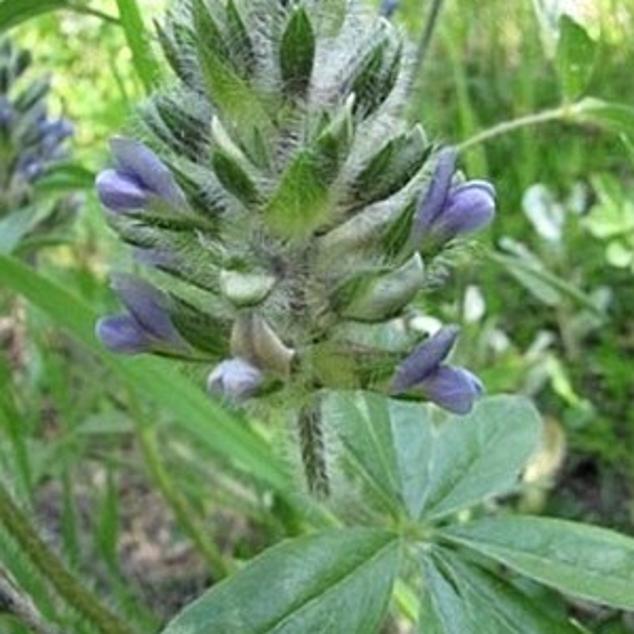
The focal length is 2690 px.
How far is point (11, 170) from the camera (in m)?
0.515
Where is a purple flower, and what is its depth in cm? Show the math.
Location: (438, 375)
Edge pixels: (411, 353), (474, 400)
Span in the image = √((474 − 411)² + (400 − 353)²) = 79 px
True span ≈ 1.0 cm
Distance = focal length × true span / span in the image = 2690 × 1.0 / 79 = 34.1 cm
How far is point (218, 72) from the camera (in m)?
0.341
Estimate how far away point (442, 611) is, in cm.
36.1
